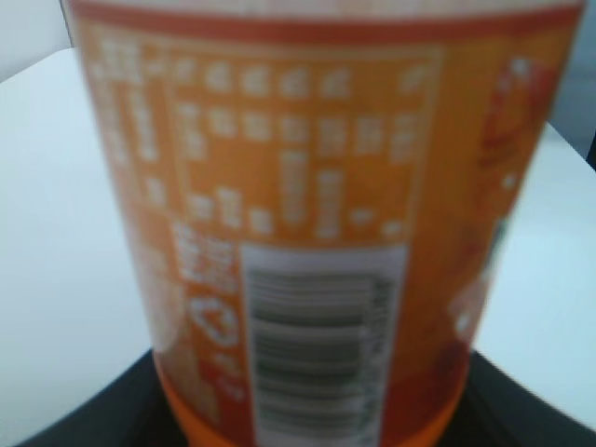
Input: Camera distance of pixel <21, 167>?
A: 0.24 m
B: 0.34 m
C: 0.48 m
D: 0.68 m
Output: B
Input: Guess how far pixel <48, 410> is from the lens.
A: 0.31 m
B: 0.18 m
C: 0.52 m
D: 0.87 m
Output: B
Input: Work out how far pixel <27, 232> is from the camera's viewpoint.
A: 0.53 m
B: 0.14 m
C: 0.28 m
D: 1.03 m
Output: C
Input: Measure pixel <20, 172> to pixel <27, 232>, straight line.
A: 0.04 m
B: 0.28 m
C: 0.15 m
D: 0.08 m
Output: D
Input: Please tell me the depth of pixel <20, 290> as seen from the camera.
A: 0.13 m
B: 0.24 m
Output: B
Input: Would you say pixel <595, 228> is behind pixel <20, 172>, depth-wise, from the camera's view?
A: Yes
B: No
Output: B
